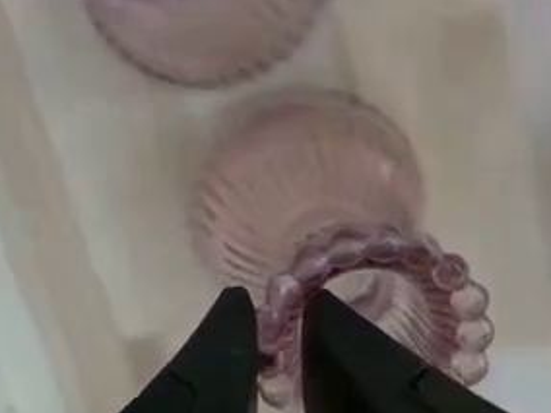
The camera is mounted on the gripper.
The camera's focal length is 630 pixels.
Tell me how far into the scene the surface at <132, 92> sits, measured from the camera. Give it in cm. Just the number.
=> 18.1
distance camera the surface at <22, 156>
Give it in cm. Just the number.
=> 18.6
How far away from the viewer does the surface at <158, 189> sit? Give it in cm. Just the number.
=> 18.7
